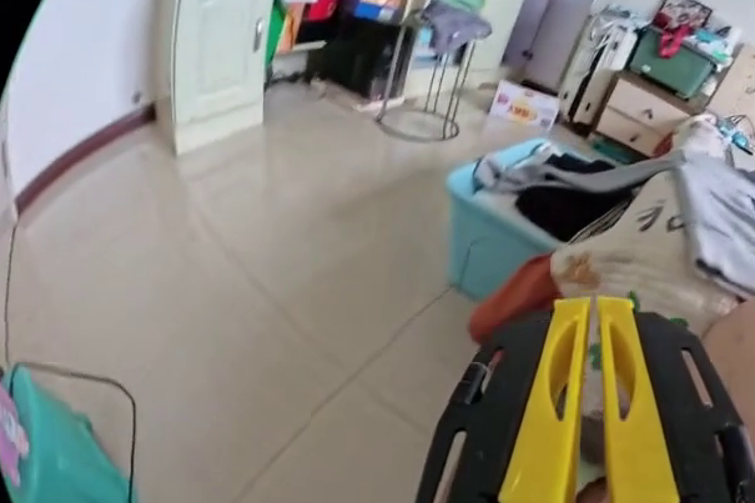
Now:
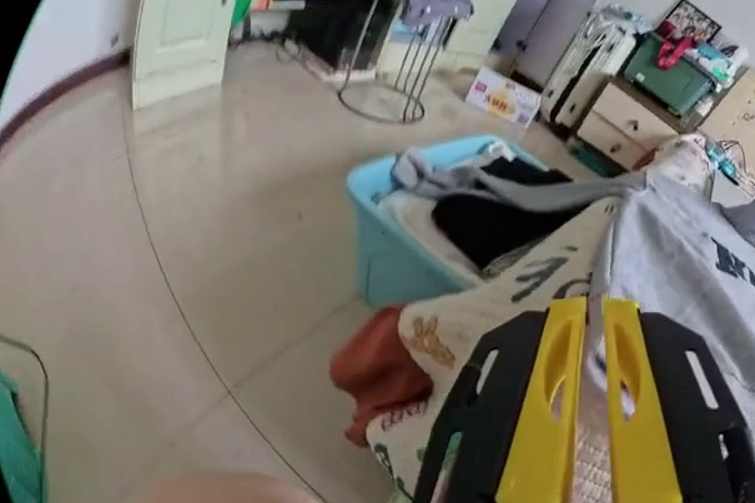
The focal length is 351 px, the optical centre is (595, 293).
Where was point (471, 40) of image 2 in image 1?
[482, 57]
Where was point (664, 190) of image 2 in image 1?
[699, 162]
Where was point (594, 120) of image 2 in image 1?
[611, 114]
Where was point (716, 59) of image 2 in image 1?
[714, 41]
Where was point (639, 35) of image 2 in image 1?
[639, 30]
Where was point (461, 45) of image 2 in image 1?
[475, 63]
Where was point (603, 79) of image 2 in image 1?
[613, 75]
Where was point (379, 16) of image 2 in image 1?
[404, 46]
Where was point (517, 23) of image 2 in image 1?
[520, 34]
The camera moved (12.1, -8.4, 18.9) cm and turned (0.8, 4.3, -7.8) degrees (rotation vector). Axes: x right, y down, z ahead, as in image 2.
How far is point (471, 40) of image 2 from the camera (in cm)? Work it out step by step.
Match in image 1: (482, 57)
Lens distortion: too large to triangulate
Depth by eye ~ 216.4 cm
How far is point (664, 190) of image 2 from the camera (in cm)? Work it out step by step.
Match in image 1: (699, 162)
Lens distortion: too large to triangulate
Depth by eye ~ 83.2 cm
